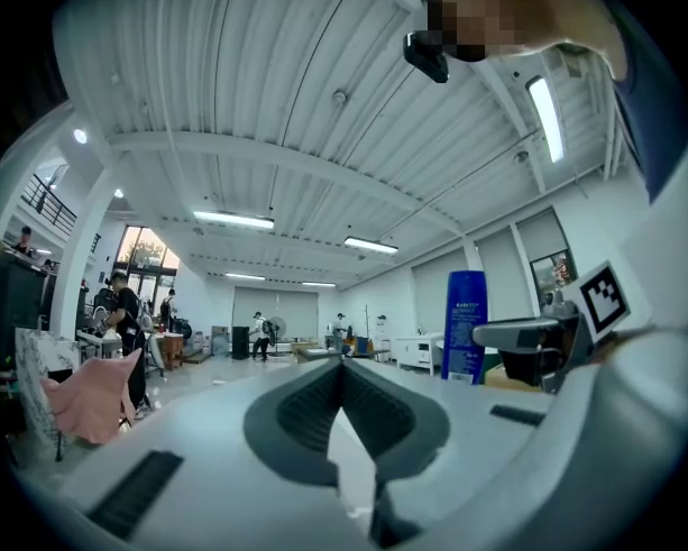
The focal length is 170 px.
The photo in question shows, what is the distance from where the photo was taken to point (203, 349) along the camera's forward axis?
13.254ft

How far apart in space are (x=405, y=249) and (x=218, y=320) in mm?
5566

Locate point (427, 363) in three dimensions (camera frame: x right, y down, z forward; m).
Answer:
(1.748, 1.850, 3.128)

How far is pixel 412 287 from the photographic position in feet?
13.259

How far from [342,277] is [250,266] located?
252.9cm

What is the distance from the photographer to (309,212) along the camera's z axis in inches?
101.07

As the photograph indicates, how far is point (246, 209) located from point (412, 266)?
3.767 m

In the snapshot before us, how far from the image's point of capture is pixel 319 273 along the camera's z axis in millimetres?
4680

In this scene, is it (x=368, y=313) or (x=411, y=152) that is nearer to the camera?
(x=411, y=152)

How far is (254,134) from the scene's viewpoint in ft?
4.093

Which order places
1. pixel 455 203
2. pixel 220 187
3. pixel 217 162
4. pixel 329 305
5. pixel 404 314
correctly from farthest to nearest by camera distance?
1. pixel 329 305
2. pixel 404 314
3. pixel 455 203
4. pixel 220 187
5. pixel 217 162

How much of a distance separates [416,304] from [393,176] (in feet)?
10.074

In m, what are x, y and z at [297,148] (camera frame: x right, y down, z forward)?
(-0.484, -1.344, 1.497)

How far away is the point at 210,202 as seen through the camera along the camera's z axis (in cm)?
197.2

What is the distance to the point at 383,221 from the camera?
2.852m

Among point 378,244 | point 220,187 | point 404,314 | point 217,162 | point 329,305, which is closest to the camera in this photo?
point 217,162

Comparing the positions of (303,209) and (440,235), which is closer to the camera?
(303,209)

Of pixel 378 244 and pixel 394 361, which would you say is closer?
pixel 378 244

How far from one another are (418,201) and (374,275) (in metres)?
2.839

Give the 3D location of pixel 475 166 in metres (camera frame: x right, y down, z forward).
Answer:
(1.692, -1.394, 1.615)

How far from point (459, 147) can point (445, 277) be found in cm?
257.3

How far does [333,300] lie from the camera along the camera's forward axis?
213.78 inches

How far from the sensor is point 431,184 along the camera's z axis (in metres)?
2.017
